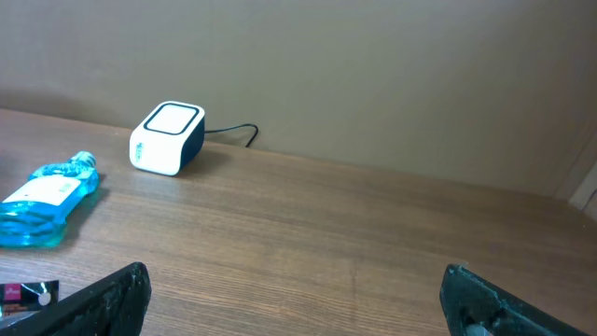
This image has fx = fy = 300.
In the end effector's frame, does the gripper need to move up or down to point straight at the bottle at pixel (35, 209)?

Go down.

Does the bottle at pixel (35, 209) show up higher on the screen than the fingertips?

Yes.

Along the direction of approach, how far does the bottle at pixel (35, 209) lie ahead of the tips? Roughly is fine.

Roughly 8in.

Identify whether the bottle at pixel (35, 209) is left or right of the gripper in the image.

Left, no doubt.

